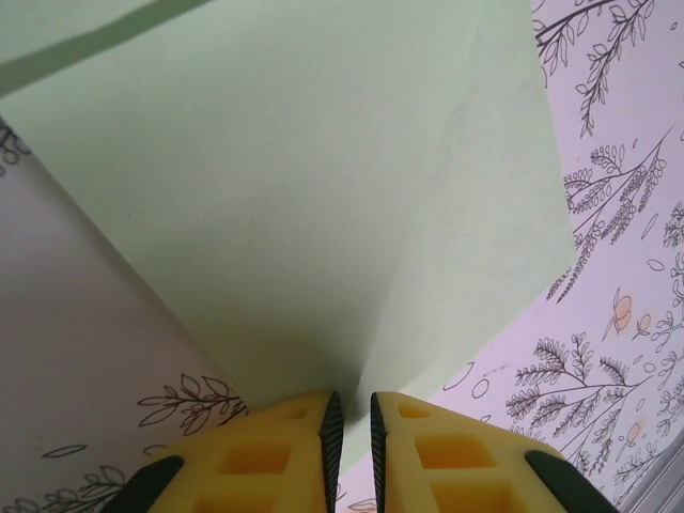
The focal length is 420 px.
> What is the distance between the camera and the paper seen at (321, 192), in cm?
7.9 centimeters.
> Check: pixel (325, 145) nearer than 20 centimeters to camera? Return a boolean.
True
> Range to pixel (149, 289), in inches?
2.7 inches.
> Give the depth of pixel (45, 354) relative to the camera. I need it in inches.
2.5 inches.
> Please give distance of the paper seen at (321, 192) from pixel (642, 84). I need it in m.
0.108 meters.
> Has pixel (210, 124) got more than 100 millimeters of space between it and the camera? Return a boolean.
False
